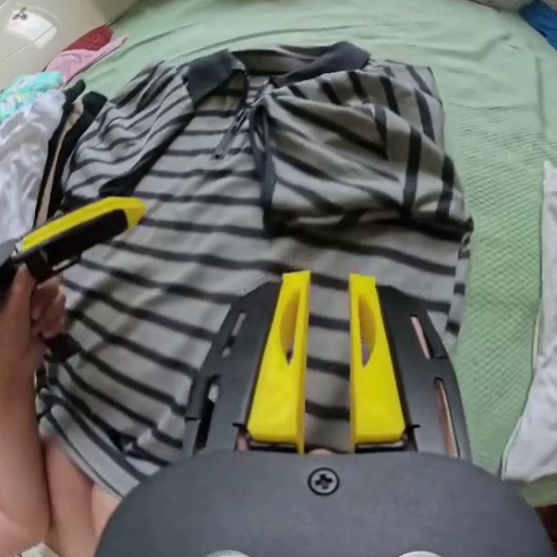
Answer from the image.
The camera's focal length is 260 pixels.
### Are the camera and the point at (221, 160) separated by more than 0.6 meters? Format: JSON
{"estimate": false}

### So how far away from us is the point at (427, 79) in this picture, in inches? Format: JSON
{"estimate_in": 10}

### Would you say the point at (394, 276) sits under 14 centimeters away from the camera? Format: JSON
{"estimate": false}

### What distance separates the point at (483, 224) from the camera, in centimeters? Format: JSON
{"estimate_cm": 19}

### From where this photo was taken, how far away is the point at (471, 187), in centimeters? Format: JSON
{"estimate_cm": 20}

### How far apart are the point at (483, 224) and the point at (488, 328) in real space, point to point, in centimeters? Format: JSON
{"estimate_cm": 10}

